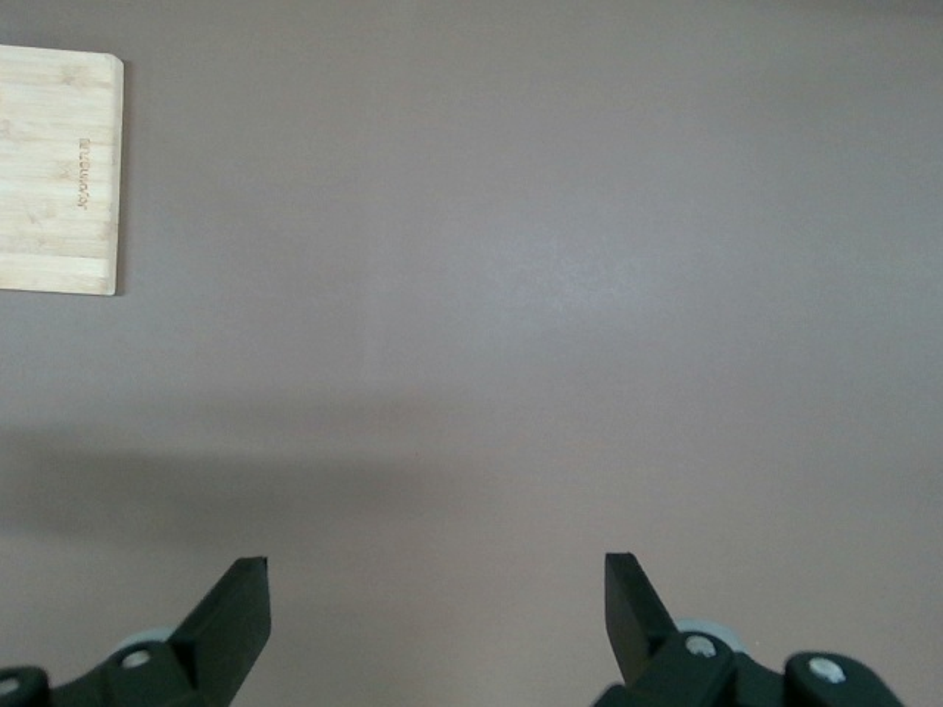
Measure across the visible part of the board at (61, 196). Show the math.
True size: about 23.8 cm
Edge pixels: (61, 50), (61, 292)
Size in pixels = 292 - 50 = 242 px
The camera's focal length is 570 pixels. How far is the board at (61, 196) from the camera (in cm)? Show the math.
Distance from the camera = focal length * true size / size in pixels = 570 * 23.8 / 242 = 56.1 cm
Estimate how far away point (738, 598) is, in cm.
61.1
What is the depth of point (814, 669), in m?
0.095
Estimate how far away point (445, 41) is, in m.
0.579
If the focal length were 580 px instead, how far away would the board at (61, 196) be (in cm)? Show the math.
Distance from the camera = focal length * true size / size in pixels = 580 * 23.8 / 242 = 57.0 cm
